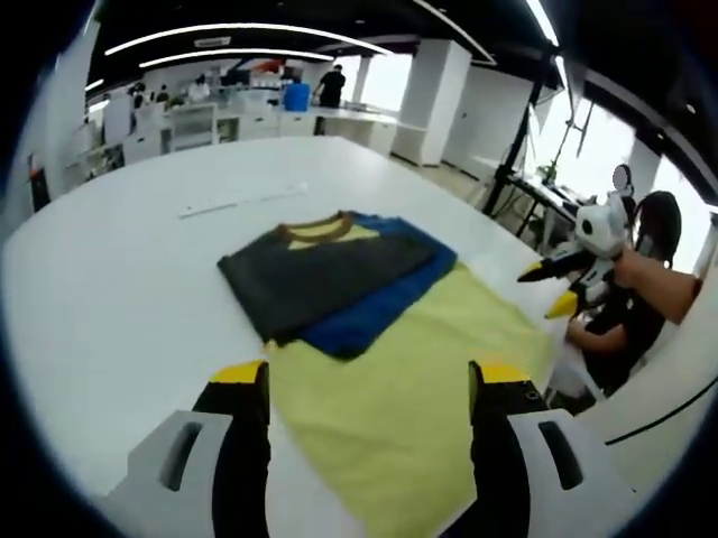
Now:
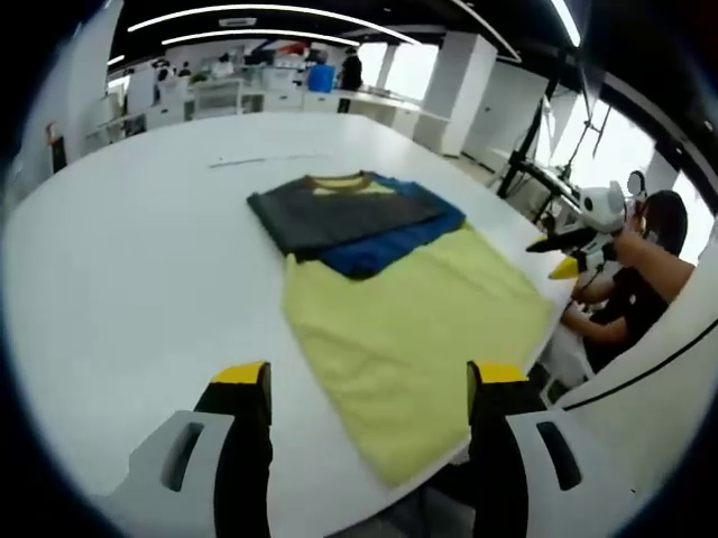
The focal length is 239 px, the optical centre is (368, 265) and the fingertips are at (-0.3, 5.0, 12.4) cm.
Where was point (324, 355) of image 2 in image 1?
[320, 450]
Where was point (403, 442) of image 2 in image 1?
[407, 515]
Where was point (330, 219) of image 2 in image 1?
[309, 285]
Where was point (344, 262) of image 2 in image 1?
[330, 341]
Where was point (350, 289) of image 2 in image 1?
[339, 372]
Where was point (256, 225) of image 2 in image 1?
[229, 298]
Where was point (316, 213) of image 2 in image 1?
[294, 280]
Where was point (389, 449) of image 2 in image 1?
[392, 523]
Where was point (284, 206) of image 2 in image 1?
[258, 273]
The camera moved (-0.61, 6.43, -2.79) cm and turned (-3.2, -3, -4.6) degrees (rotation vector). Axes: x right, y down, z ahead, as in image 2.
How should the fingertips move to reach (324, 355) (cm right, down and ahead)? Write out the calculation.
Same point in image 1: (320, 450)
Lens distortion: too large to triangulate
Depth by eye ≈ 18.8 cm
Right of the camera ≈ -3.7 cm
Down from the camera ≈ 7.6 cm
From the fingertips = (right, down, depth) − fingertips = (-3.7, 7.6, 18.8) − (-0.3, 5.0, 12.4) = (-3.4, 2.6, 6.4) cm
Would closing now pinch that exact spot? no
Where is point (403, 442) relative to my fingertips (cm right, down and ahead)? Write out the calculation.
Same point in image 1: (407, 515)
Lens distortion: too large to triangulate
Depth by eye ≈ 14.6 cm
Right of the camera ≈ 2.7 cm
Down from the camera ≈ 13.7 cm
From the fingertips = (right, down, depth) − fingertips = (2.7, 13.7, 14.6) − (-0.3, 5.0, 12.4) = (3.0, 8.7, 2.2) cm
Would closing now pinch that exact spot? no
